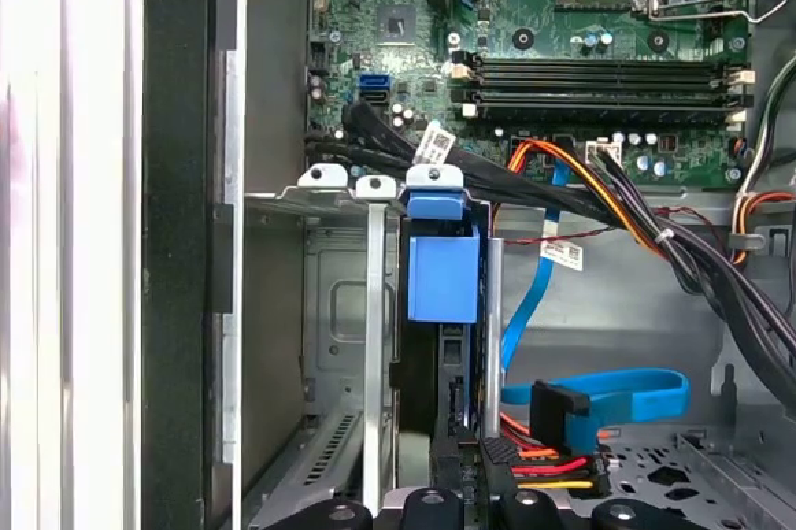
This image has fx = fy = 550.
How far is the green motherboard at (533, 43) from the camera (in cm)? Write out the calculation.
Actual size: about 24.5 cm
Opposite edges: (310, 29), (746, 58)
Size in pixels = sqrt((746 - 310)^2 + (58 - 29)^2) = 437 px
Depth = focal length * actual size / size in pixels = 550 * 24.5 / 437 = 30.8 cm
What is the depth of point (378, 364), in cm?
17.1
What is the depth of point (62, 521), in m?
0.337
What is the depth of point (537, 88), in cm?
29.6
